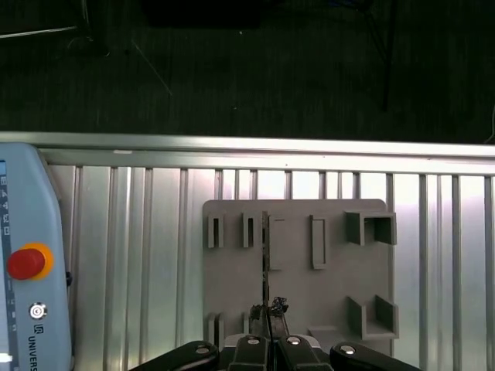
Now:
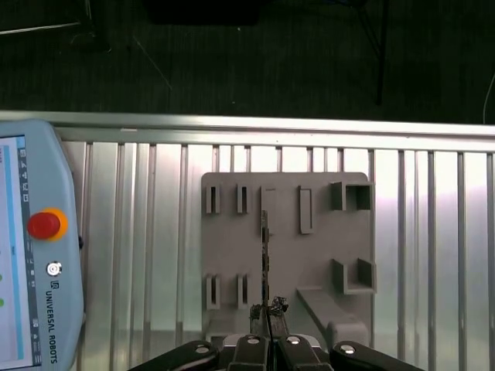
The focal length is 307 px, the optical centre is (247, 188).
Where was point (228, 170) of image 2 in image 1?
[232, 197]
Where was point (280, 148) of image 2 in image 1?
[289, 171]
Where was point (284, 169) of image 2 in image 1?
[294, 196]
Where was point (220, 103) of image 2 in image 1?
[221, 110]
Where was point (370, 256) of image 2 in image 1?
[388, 294]
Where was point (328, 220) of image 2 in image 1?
[342, 253]
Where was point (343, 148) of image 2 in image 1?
[358, 172]
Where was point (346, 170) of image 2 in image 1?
[362, 197]
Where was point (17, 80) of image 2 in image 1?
[12, 86]
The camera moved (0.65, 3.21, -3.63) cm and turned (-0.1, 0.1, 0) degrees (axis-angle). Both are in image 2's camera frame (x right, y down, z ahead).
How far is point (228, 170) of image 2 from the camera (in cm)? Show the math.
Same point in image 1: (232, 197)
Lens distortion: small
Without the rotation = (232, 197) rotated by (0.1, -0.1, 0) degrees = (231, 196)
Shift in y = 196 − 170 = 26 px
Pixels from centre = 196 − 188 = 8 px
Depth = (focal length × move down − pixels from centre × move ahead) / shift = (307 × 3.21 − 8 × (-3.63)) / 26 = (985.47 − (-29.04)) / 26 = 1014.51 / 26 = 39.0 cm
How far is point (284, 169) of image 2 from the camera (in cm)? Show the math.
Same point in image 1: (294, 196)
Lens distortion: small
Without the rotation = (294, 196) rotated by (0.1, -0.1, 0) degrees = (293, 195)
Shift in y = 195 − 169 = 26 px
Pixels from centre = 195 − 188 = 7 px
Depth = (focal length × move down − pixels from centre × move ahead) / shift = (307 × 3.21 − 7 × (-3.63)) / 26 = (985.47 − (-25.41)) / 26 = 1010.88 / 26 = 38.9 cm
